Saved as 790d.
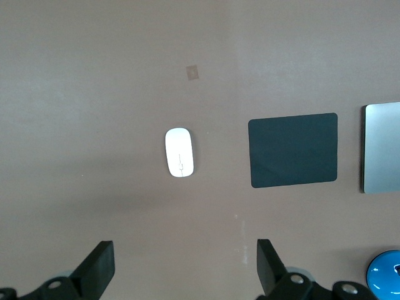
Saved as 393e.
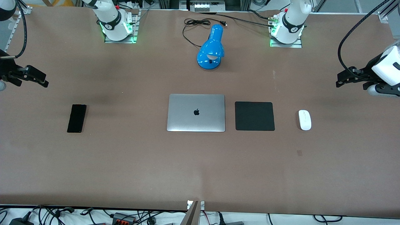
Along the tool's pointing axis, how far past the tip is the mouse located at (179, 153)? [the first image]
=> 387 mm in the pointing direction.
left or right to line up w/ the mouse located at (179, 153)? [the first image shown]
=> From what I can see, left.
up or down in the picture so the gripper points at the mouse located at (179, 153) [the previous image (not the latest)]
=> Looks like up.
